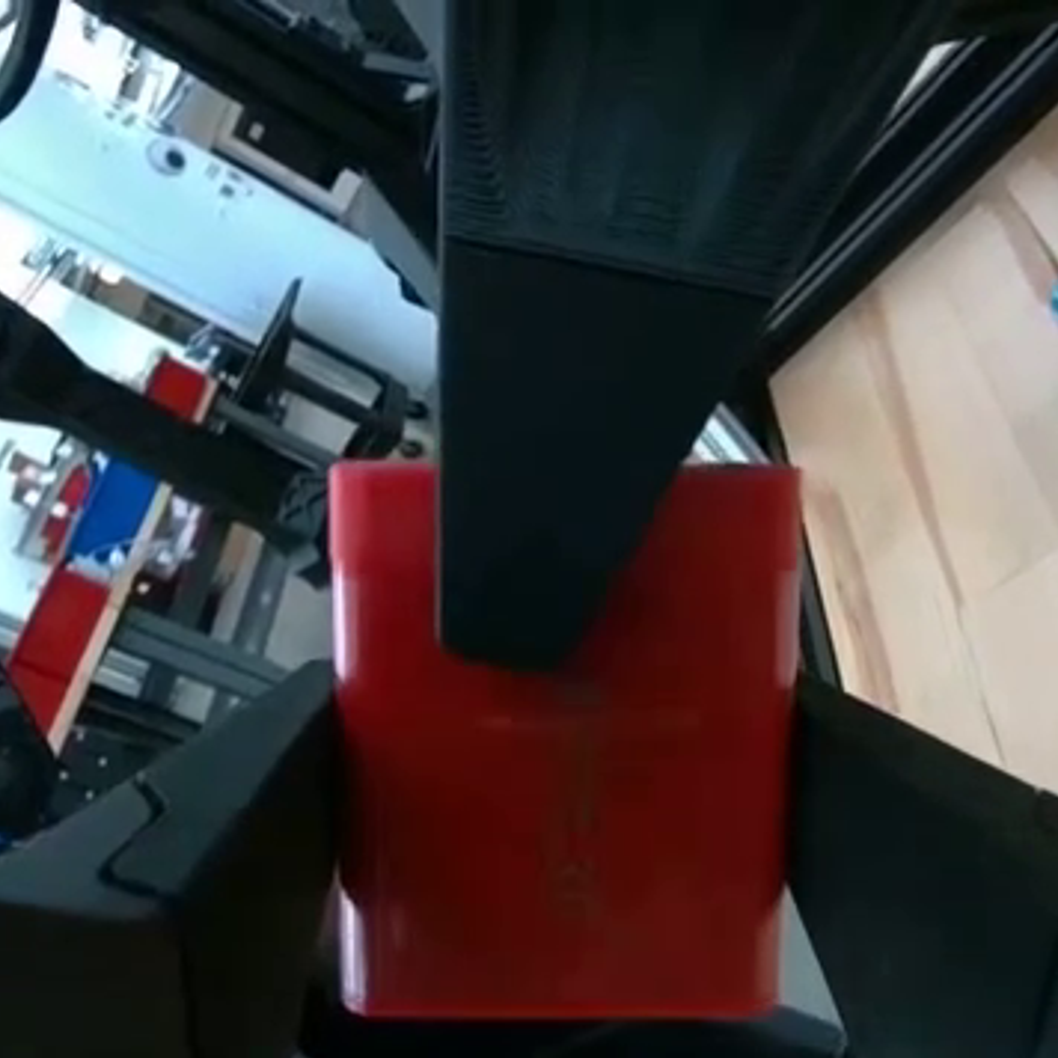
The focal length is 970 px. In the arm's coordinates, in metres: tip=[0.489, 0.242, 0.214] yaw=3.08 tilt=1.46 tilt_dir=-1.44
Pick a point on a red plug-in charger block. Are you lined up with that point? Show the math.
Red plug-in charger block: pixel (566, 797)
Spot straight below the gripper: right of the picture
Gap right in the picture ≈ 0.003 m
Gap up in the picture ≈ -0.018 m
Picture right, in the arm's axes = (cos(yaw), sin(yaw)) = (cos(3.08), sin(3.08)) = (-0.998, 0.062)
Picture up, in the arm's axes = (-sin(yaw), cos(yaw)) = (-0.062, -0.998)
Move = gap right × picture right + gap up × picture up = 0.003 × (-0.998, 0.062) + (-0.018) × (-0.062, -0.998) = (-0.002, 0.018) m
New position = tip + move = (0.489, 0.242) + (-0.002, 0.018) = (0.487, 0.260) m
Length of the move = √((-0.002)² + 0.018²) = 0.018 m
Lined up (within 0.02 m)? 0.018 < 0.02, so yes
